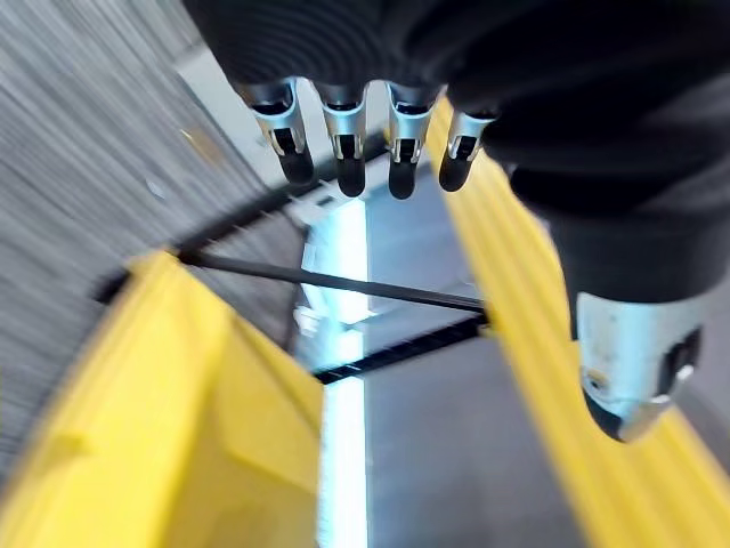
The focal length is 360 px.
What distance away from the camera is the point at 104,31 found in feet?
3.637

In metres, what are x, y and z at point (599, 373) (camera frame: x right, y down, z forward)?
(0.050, 0.018, 0.080)

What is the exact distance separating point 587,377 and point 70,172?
1139 millimetres

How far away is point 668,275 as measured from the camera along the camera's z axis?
6.0 cm

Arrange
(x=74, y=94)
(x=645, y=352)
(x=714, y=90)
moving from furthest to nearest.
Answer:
(x=74, y=94) → (x=645, y=352) → (x=714, y=90)

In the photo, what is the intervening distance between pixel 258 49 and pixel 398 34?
0.024 m

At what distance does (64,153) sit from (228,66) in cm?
111.6

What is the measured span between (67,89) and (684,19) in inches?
52.09

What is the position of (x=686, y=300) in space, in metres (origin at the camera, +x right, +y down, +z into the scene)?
(0.054, 0.001, 0.062)

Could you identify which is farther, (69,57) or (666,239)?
(69,57)

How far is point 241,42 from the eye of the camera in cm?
5.9

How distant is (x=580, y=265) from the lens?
6.9 cm

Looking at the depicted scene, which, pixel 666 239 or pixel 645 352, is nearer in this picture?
pixel 666 239

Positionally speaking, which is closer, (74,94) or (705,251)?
(705,251)

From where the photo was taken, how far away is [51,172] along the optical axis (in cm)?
81.9

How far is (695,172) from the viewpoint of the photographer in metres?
0.044

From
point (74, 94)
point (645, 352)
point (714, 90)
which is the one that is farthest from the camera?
point (74, 94)

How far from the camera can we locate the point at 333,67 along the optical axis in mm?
61

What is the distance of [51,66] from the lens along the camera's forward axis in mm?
910

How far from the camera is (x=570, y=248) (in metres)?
0.069

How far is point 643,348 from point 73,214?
1083mm

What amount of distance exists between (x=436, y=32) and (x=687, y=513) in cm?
37.6

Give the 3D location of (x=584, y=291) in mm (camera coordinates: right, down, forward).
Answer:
(42, -1, 72)
